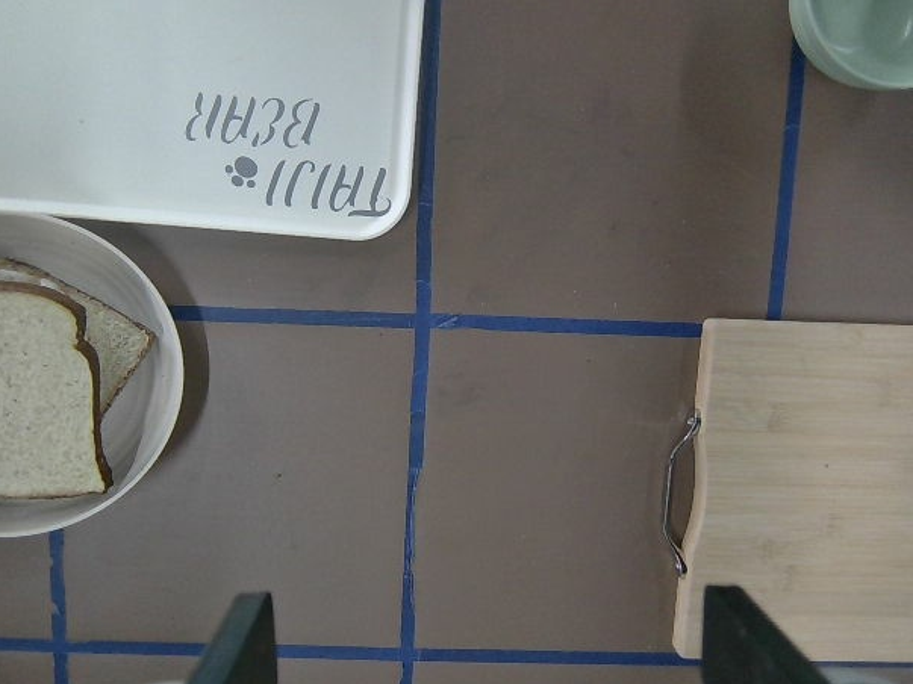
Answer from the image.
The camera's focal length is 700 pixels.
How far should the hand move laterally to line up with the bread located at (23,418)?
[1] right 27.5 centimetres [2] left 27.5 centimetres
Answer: 2
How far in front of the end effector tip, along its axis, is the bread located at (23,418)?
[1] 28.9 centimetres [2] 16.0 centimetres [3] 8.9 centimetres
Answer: 1
